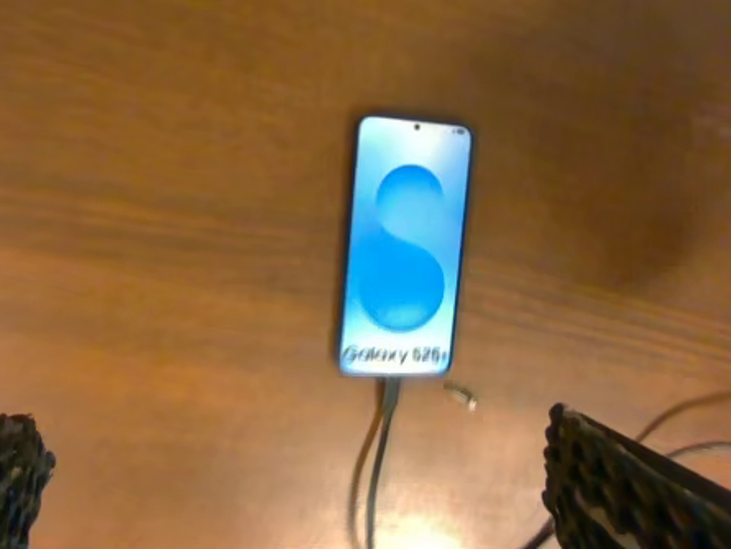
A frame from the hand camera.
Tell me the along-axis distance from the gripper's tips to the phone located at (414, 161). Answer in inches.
It's 9.4 inches.
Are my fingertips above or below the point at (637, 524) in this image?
The fingertips appear above the point at (637, 524) in the image.
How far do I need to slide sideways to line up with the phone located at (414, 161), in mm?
From here, 68 millimeters right.
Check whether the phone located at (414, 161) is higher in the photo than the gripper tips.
Yes.
